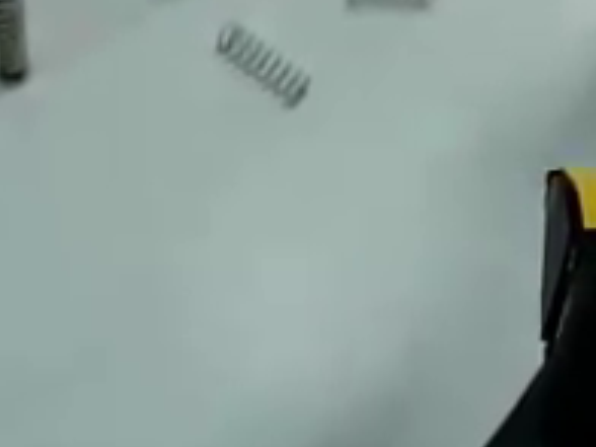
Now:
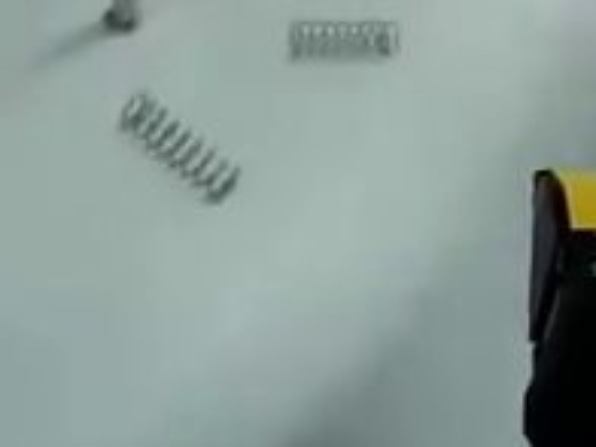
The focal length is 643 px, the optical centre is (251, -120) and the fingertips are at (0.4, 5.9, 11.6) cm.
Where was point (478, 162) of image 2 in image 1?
[503, 90]
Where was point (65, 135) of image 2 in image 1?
[167, 58]
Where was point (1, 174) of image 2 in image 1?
[120, 84]
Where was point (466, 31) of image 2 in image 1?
out of view
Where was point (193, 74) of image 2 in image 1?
[271, 16]
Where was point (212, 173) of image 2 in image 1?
[290, 81]
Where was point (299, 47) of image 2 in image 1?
out of view
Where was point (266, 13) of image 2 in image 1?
out of view
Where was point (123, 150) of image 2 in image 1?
[217, 69]
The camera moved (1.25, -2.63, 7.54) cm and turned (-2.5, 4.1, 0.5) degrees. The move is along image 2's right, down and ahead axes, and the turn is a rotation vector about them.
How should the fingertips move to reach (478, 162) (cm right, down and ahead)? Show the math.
Same point in image 1: (503, 90)
Lens distortion: too large to triangulate
Depth ~ 25.7 cm
Right of the camera ~ 10.3 cm
Down from the camera ~ 12.7 cm
Offset = (right, down, depth) - fingertips = (10.3, 12.7, 25.7) - (0.4, 5.9, 11.6) = (9.9, 6.8, 14.1) cm
If I closed now, would that point be between the fingertips? no
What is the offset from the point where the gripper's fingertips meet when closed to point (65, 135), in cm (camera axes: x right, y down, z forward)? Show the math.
Same point in image 1: (167, 58)
Lens distortion: too large to triangulate
Depth ~ 23.2 cm
Right of the camera ~ -7.3 cm
Down from the camera ~ 10.0 cm
Offset = (right, down, depth) - fingertips = (-7.3, 10.0, 23.2) - (0.4, 5.9, 11.6) = (-7.7, 4.1, 11.6) cm
If I closed now, would that point be between the fingertips? no
